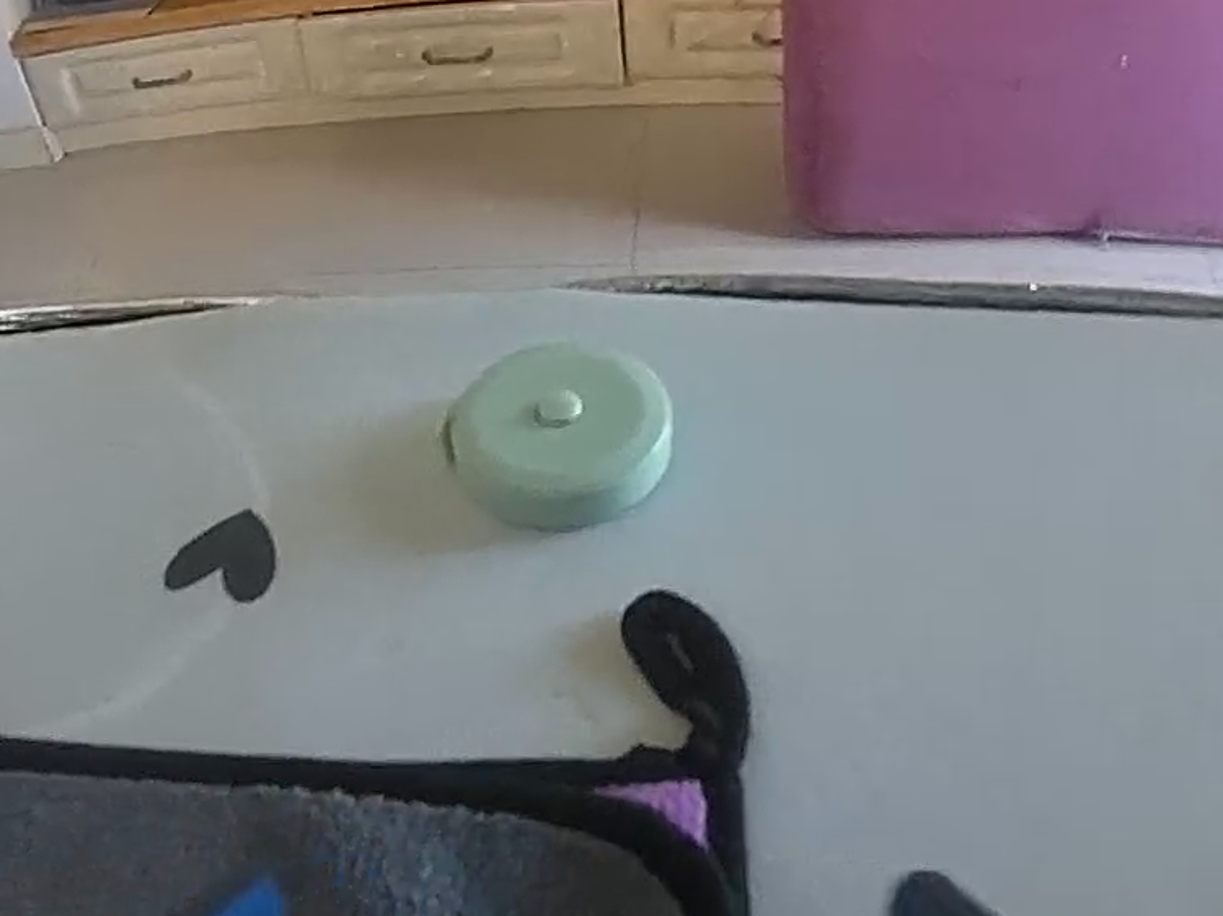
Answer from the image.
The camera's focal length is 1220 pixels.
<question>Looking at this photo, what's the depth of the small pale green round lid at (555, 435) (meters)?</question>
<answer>0.273 meters</answer>
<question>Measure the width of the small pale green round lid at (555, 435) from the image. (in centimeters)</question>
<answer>5.2 centimeters</answer>
